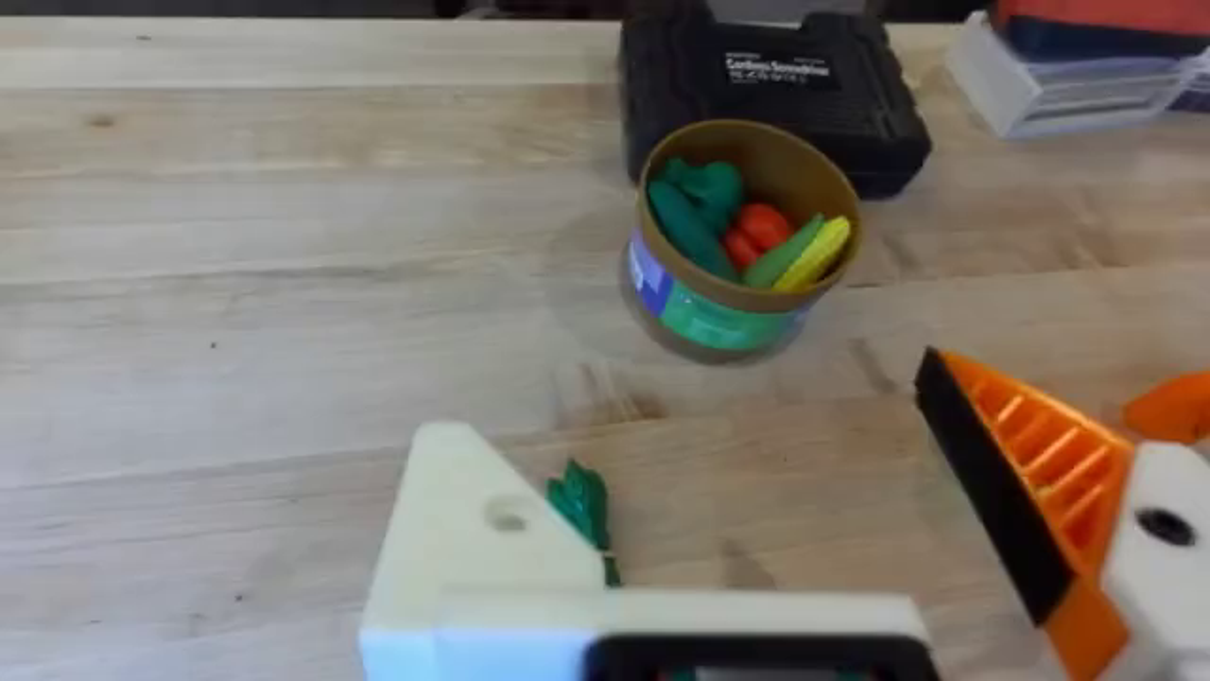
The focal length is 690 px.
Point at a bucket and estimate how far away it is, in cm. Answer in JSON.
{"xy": [721, 320], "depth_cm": 41.4}
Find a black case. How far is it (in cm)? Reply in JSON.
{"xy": [808, 78], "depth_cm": 54.2}
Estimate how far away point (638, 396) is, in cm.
45.1
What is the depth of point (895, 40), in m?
0.685
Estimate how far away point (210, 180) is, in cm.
49.6
